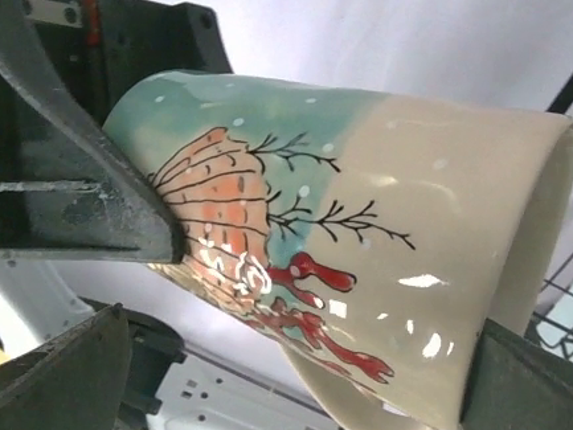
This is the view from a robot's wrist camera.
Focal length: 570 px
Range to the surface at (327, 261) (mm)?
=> 134
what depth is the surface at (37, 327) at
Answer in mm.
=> 421
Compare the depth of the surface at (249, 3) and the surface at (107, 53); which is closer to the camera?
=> surface at (107, 53)
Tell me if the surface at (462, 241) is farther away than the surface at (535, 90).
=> No.
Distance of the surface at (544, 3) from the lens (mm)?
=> 580
